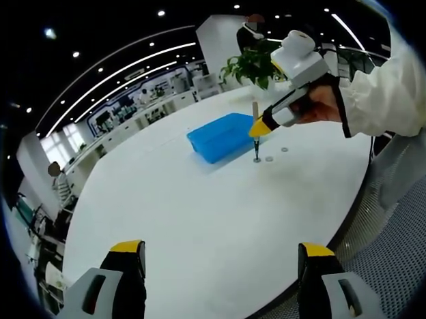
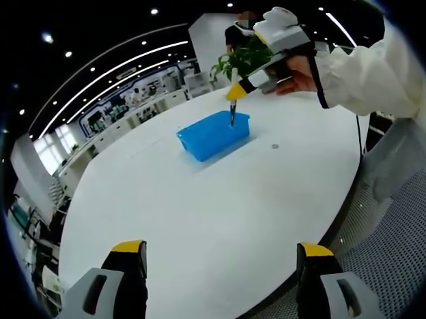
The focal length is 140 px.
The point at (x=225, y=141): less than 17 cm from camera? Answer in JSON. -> {"value": false}
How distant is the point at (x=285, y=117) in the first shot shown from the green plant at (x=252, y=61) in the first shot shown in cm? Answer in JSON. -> {"value_cm": 53.9}
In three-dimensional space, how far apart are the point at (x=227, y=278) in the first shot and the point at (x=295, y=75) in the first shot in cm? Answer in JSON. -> {"value_cm": 27.0}
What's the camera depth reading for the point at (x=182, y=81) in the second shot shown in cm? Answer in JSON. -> {"value_cm": 286.6}
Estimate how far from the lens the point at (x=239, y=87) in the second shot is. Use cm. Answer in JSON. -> {"value_cm": 21.6}
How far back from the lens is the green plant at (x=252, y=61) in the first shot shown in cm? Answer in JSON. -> {"value_cm": 54.1}
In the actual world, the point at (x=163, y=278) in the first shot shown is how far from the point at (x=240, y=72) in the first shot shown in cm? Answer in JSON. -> {"value_cm": 81.9}
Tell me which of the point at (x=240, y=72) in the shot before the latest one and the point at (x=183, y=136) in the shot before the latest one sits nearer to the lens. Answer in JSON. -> {"value": "point at (x=183, y=136) in the shot before the latest one"}
